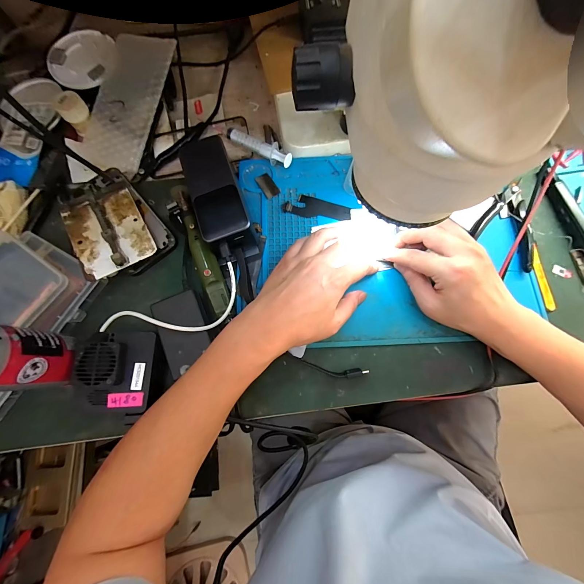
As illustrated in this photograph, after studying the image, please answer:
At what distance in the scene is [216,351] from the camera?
235 mm

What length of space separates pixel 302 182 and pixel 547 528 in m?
1.41

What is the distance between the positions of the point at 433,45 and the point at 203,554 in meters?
1.22

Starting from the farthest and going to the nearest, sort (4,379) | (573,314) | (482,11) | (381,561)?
1. (573,314)
2. (381,561)
3. (4,379)
4. (482,11)

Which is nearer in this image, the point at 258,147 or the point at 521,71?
the point at 521,71

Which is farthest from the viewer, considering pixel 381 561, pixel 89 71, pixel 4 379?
pixel 89 71

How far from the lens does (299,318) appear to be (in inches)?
9.60

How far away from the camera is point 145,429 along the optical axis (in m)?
0.23

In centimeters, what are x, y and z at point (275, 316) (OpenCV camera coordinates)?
(-1.4, 2.1, 23.7)

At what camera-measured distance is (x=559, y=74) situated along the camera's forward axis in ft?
0.24

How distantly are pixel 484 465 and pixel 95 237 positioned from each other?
657 millimetres

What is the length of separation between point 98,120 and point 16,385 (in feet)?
1.09

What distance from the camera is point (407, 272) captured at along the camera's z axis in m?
0.30

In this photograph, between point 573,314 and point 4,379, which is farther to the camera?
point 573,314

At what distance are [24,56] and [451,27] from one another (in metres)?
0.62

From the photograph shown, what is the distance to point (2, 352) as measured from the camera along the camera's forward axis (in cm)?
19.7

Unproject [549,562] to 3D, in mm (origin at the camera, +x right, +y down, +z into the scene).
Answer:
(870, 912, 917)

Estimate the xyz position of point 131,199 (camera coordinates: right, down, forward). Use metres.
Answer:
(-0.199, -0.115, 0.337)

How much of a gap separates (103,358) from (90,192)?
20.2 centimetres

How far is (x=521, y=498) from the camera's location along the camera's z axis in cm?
99.6

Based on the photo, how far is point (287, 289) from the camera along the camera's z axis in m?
0.25

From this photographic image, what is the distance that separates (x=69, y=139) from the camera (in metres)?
0.36

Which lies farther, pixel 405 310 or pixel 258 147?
pixel 258 147
